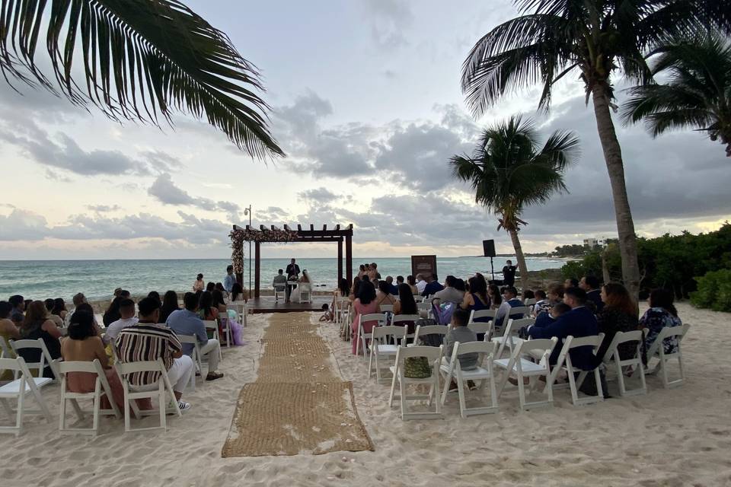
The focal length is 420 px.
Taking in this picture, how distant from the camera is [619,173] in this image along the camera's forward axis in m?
6.77

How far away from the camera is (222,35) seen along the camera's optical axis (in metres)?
1.61

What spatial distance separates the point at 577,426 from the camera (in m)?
3.67

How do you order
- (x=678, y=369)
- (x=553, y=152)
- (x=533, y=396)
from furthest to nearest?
1. (x=553, y=152)
2. (x=678, y=369)
3. (x=533, y=396)

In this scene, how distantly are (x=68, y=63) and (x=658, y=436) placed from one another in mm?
4511

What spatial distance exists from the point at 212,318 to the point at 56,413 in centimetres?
258

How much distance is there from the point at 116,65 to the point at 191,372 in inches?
147

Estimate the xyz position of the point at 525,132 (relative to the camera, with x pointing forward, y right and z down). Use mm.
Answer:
(12992, 4931, -3448)

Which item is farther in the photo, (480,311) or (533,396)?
(480,311)

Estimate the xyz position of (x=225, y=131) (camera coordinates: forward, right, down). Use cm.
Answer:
(200, -67, -53)

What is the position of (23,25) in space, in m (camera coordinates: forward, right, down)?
(1.34, -1.09, -0.69)

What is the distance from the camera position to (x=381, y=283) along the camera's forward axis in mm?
7375

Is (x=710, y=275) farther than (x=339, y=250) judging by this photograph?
No

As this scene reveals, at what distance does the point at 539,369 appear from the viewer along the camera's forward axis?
4129mm

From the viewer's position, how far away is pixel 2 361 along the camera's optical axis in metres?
3.52

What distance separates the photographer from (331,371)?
229 inches

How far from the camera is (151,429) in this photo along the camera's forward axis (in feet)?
12.1

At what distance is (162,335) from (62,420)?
1.06 meters

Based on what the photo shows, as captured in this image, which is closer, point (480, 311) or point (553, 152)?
point (480, 311)

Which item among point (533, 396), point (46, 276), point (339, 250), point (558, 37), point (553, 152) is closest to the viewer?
point (533, 396)

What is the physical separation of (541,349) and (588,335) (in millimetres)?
467

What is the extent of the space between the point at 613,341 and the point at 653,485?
5.76 feet

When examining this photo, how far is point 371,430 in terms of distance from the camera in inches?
145
